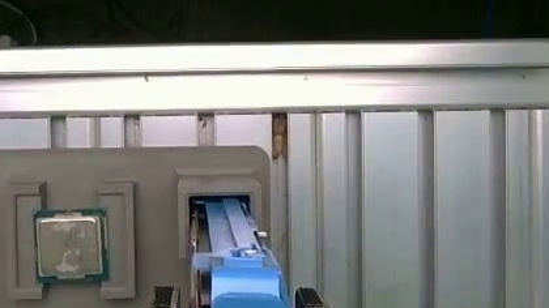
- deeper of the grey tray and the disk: the grey tray
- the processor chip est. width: 3.5 centimetres
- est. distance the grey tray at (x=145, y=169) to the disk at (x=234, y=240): 11.2 centimetres
